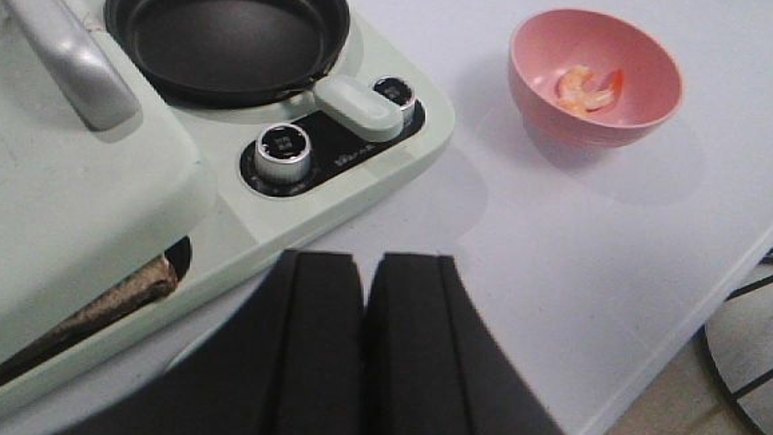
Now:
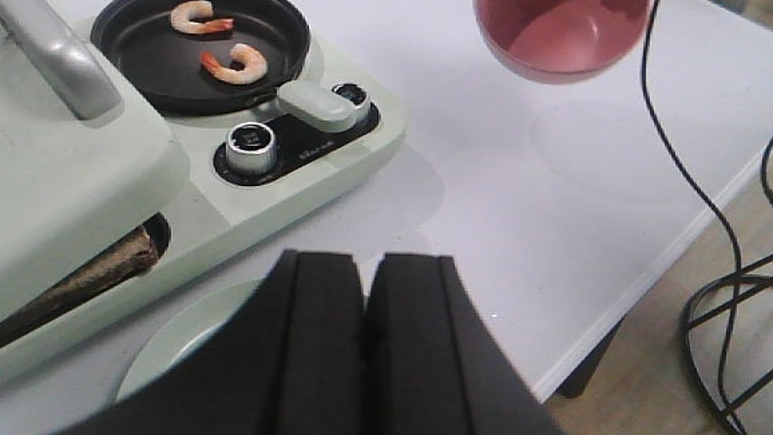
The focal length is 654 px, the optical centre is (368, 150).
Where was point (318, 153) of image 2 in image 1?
[357, 159]
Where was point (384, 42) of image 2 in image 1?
[424, 17]
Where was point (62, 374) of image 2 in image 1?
[69, 400]
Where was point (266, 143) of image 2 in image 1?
[300, 151]
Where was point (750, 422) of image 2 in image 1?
[761, 406]
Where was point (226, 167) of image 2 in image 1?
[254, 173]
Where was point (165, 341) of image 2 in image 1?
hidden
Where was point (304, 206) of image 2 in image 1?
[338, 218]
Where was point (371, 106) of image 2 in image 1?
[416, 104]
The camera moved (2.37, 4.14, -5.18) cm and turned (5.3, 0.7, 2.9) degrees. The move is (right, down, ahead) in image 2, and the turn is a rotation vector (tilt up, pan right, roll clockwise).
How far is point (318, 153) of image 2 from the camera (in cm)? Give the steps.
Same point in image 1: (357, 159)
Lens distortion: small
Corrected for the turn = (357, 159) rotated by (-5.3, -0.7, -2.9) degrees = (351, 220)
Parallax in y = 220 − 153 = 67 px
Pixels from centre = 220 − 150 = 70 px
Depth = (focal length × move down − pixels from centre × move ahead) / parallax = (654 × 4.14 − 70 × (-5.18)) / 67 = (2707.56 − (-362.6)) / 67 = 3070.16 / 67 = 45.8 cm
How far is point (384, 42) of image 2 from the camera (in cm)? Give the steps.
Same point in image 1: (424, 17)
Lens distortion: small
Corrected for the turn = (424, 17) rotated by (-5.3, -0.7, -2.9) degrees = (410, 77)
Parallax in y = 77 − 42 = 35 px
Pixels from centre = 77 − 150 = -73 px
Depth = (focal length × move down − pixels from centre × move ahead) / parallax = (654 × 4.14 − (-73) × (-5.18)) / 35 = (2707.56 − 378.14) / 35 = 2329.42 / 35 = 66.6 cm
